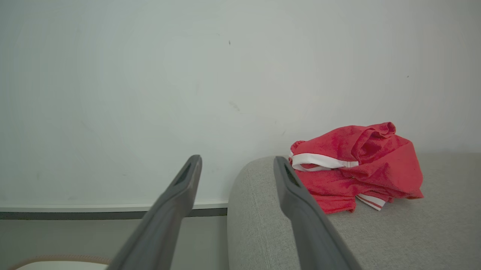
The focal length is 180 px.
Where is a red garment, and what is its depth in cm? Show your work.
Position in the image: (356, 162)
Endpoints: (343, 127), (366, 203)
Apparent size = √((366 - 343)² + (203 - 127)²) = 79 px
Physical size ≈ 12.6 cm
Depth = focal length × physical size / apparent size = 180 × 12.6 / 79 = 28.7 cm
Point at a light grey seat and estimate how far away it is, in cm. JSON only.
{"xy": [419, 234], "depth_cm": 23.2}
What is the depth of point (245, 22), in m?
0.435
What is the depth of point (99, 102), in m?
0.483
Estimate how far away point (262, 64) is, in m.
0.483
